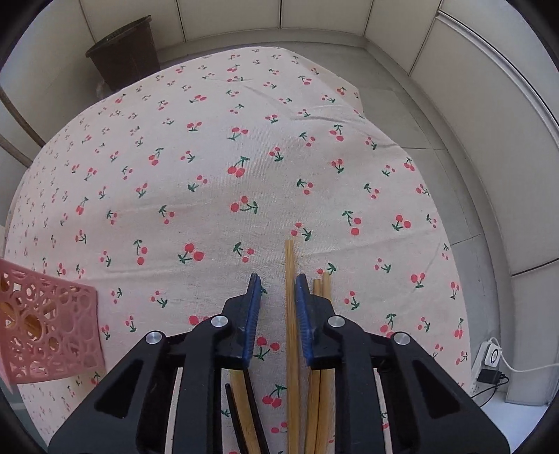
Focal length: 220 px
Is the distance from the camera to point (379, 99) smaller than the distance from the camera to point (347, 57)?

yes

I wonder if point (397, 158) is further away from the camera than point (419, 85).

no

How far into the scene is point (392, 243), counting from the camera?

0.139m

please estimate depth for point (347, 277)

0.130m

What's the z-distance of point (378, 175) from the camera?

0.159m

